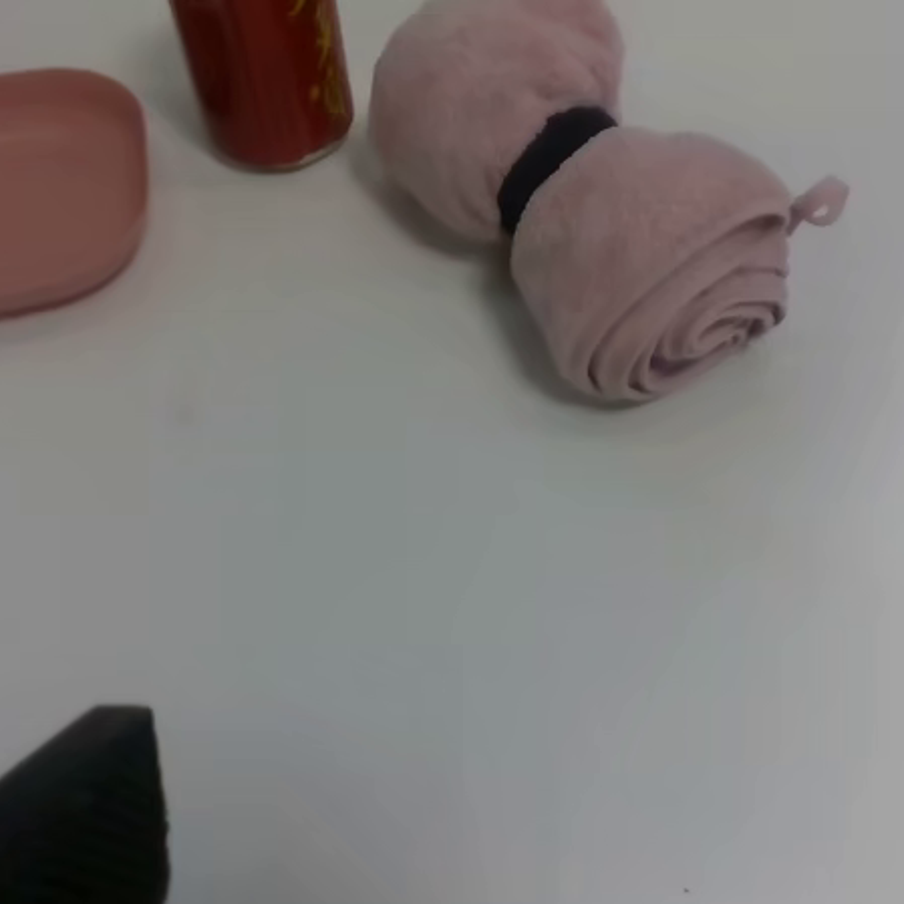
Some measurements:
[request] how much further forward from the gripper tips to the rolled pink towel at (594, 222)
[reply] Roughly 300 mm
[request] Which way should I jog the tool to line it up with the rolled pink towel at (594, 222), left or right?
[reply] Right
